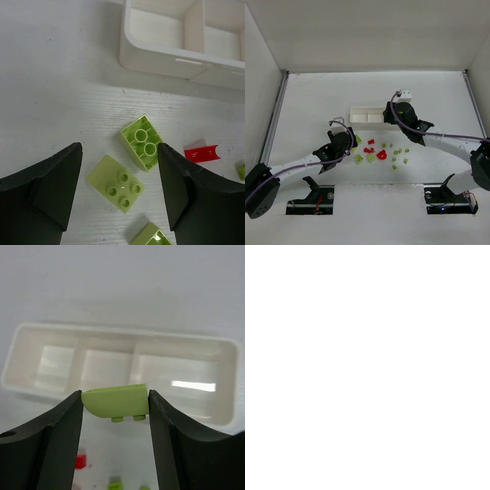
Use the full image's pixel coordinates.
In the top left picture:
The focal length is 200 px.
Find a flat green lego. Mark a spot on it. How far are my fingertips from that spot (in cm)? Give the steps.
Where the fingertips would meet: at (122, 147), depth ~ 14.9 cm
Flat green lego: at (116, 182), depth ~ 18.3 cm
Ahead = object depth - fingertip depth = 18.3 - 14.9 = 3.4 cm
Right of the fingertips ~ -0.7 cm
Down from the fingertips ~ 3.6 cm
Straight-line distance = sqrt(ahead**2 + right**2 + down**2) = sqrt(3.4**2 + (-0.7)**2 + 3.6**2) = 5.0 cm
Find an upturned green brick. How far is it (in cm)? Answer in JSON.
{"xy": [142, 141], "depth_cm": 19.2}
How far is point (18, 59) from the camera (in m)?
0.19
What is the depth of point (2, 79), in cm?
18.7
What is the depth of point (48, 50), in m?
0.20
